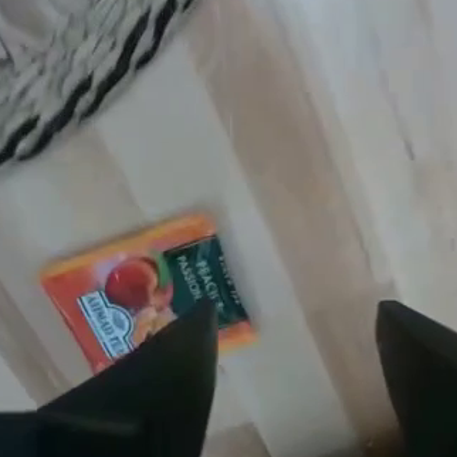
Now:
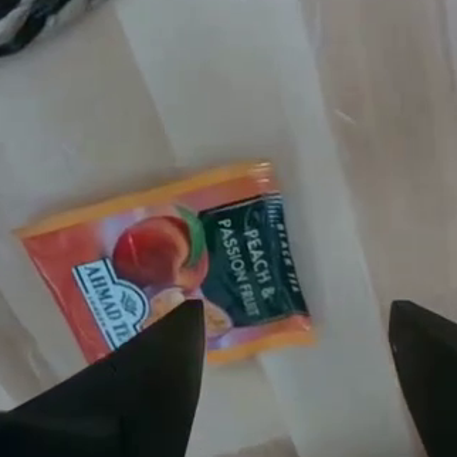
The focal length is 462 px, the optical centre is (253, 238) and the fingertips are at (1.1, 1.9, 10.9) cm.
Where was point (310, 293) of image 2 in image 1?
[248, 304]
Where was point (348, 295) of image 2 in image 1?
[278, 304]
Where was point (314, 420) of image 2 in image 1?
[268, 406]
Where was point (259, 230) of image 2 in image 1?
[206, 261]
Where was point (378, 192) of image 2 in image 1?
[288, 224]
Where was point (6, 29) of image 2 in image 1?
[27, 143]
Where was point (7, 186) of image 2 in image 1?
[30, 245]
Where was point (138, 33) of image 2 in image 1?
[112, 138]
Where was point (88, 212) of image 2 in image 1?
[87, 257]
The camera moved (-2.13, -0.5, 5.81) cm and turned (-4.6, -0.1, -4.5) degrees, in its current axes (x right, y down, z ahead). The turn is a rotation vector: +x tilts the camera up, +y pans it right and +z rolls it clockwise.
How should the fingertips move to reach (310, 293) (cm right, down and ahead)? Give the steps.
In image 1: (248, 304)
Lens distortion: small
Without the rotation = (248, 304) rotated by (4.6, 0.1, 4.5) degrees = (245, 266)
Parallax in x = 245 - 310 = -65 px
Pixels from centre = 245 - 253 = -8 px
Depth = (focal length * move right - pixels from centre * move ahead) / parallax = (462 * (-2.13) - (-8) * 5.81) / (-65) = (-984.06 - (-46.48)) / (-65) = -937.58 / (-65) = 14.4 cm
Right of the camera = (x - centre x) * depth / focal length = (310 - 253) * 14.4 / 462 = 1.8 cm
Down from the camera = (y - centre y) * depth / focal length = (293 - 238) * 14.4 / 462 = 1.7 cm
Offset = (right, down, depth) - fingertips = (1.8, 1.7, 14.4) - (1.1, 1.9, 10.9) = (0.7, -0.2, 3.5) cm
Would closing now pinch that exact spot? no
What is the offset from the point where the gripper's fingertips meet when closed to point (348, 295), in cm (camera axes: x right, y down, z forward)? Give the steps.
In image 1: (278, 304)
Lens distortion: small
Without the rotation = (278, 304) rotated by (4.6, 0.1, 4.5) degrees = (275, 268)
Parallax in x = 275 - 348 = -73 px
Pixels from centre = 275 - 253 = 22 px
Depth = (focal length * move right - pixels from centre * move ahead) / parallax = (462 * (-2.13) - 22 * 5.81) / (-73) = (-984.06 - 127.82) / (-73) = -1111.88 / (-73) = 15.2 cm
Right of the camera = (x - centre x) * depth / focal length = (348 - 253) * 15.2 / 462 = 3.1 cm
Down from the camera = (y - centre y) * depth / focal length = (295 - 238) * 15.2 / 462 = 1.9 cm
Offset = (right, down, depth) - fingertips = (3.1, 1.9, 15.2) - (1.1, 1.9, 10.9) = (2.0, 0.0, 4.3) cm
Would closing now pinch that exact spot? no
